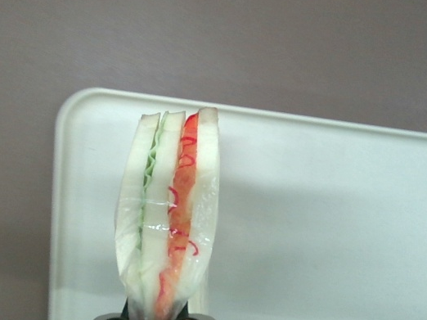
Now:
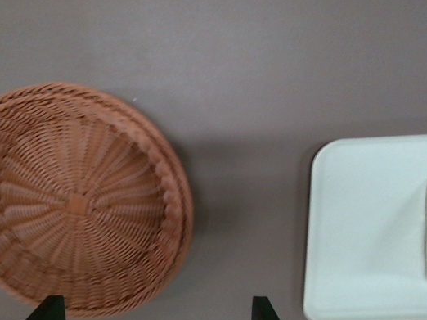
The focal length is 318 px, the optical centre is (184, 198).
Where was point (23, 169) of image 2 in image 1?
out of view
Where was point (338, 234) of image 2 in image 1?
[106, 244]
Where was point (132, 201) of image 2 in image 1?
out of view
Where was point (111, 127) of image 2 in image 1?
out of view
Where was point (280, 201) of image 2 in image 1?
[21, 178]
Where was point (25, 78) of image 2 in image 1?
out of view
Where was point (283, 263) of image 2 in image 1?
[25, 277]
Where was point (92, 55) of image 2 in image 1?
out of view
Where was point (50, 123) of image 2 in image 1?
out of view
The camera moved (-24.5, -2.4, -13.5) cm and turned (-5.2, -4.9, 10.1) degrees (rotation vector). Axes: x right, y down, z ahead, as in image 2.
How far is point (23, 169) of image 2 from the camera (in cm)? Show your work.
Same point in image 1: out of view, so can't triangulate
Depth ≈ 40.1 cm
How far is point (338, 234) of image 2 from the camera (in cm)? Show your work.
Same point in image 1: (106, 244)
Lens distortion: small
Without the rotation = (106, 244) rotated by (5.2, 4.9, -10.1) degrees = (141, 225)
Shift in x = 141 - 338 = -197 px
Pixels from centre = 141 - 184 = -43 px
Depth = (focal length · move right - pixels from centre · move ahead) / shift = (318 · (-24.5) - (-43) · (-13.5)) / (-197) = (-7791 - 580.5) / (-197) = -8371.5 / (-197) = 42.5 cm
